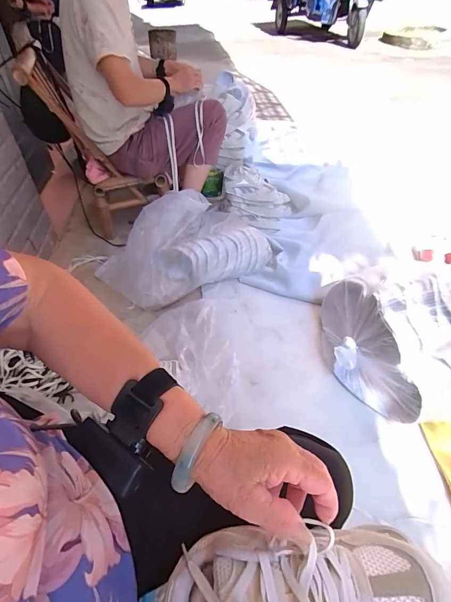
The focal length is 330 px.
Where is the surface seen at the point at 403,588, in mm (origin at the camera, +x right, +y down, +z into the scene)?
(139, 225, 265)

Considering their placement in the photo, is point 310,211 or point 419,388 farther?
point 310,211

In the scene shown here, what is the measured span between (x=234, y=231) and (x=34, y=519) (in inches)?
40.20

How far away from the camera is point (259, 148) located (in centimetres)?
196.7

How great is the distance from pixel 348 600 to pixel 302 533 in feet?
0.23

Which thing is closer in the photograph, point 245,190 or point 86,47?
point 86,47

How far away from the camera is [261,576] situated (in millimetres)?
258

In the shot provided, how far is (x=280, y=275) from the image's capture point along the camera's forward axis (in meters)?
1.17

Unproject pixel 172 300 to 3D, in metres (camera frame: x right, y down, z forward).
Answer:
(-0.172, -0.001, 1.063)

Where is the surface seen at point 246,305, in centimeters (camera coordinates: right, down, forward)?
(6.9, 1.5, 113.1)

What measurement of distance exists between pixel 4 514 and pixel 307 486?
20.0cm

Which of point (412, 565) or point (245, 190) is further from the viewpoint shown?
point (245, 190)

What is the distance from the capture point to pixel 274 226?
4.439 ft

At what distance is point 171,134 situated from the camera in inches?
46.22

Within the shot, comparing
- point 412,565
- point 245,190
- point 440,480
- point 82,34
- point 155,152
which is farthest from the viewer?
point 245,190

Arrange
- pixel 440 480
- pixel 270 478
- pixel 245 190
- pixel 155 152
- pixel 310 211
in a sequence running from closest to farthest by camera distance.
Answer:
pixel 270 478 < pixel 440 480 < pixel 155 152 < pixel 245 190 < pixel 310 211

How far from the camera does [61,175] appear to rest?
1.65 m

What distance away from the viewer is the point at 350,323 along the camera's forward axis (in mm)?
948

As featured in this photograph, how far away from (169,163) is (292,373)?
2.789ft

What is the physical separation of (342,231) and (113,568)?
141.7cm

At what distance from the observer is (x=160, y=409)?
0.848 ft

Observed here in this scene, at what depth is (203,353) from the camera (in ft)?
2.71

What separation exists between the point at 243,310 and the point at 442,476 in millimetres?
653
